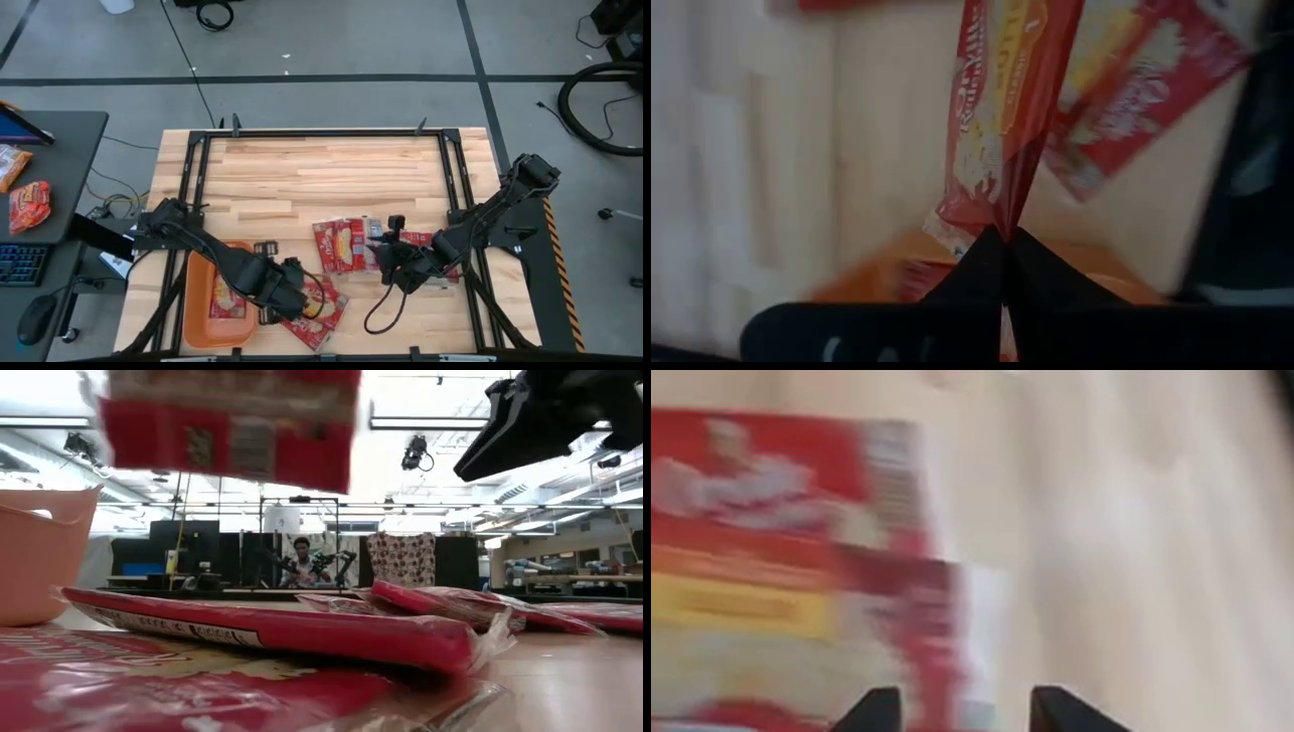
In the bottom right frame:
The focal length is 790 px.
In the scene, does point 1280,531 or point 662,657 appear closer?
point 662,657

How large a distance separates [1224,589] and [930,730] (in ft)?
0.770

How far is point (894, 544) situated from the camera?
278 mm

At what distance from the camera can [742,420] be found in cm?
25.4

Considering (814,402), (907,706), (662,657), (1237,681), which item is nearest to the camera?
(662,657)

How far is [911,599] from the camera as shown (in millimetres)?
259

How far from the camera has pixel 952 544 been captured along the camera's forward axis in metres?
0.321

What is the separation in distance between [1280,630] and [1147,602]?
10.7cm

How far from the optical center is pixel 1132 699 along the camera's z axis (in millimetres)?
344

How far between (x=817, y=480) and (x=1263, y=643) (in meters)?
0.272

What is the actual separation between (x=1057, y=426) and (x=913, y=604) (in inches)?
6.87

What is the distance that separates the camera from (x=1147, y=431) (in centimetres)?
45.2

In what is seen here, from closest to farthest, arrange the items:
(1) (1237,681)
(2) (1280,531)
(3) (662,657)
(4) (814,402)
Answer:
1. (3) (662,657)
2. (4) (814,402)
3. (1) (1237,681)
4. (2) (1280,531)

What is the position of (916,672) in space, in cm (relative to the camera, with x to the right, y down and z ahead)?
(-1.8, 3.9, 25.1)

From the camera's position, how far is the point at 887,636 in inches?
9.76

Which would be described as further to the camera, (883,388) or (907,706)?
(883,388)

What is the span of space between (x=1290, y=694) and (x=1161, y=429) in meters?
0.161

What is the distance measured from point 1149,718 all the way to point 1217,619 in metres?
0.091

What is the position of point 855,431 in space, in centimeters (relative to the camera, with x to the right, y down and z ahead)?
(-4.3, -4.3, 28.3)

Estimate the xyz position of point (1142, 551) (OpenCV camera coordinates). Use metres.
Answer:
(0.083, 0.000, 0.397)

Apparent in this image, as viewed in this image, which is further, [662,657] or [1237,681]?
[1237,681]

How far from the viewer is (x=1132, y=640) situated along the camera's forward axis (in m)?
0.362

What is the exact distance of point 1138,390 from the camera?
0.466m
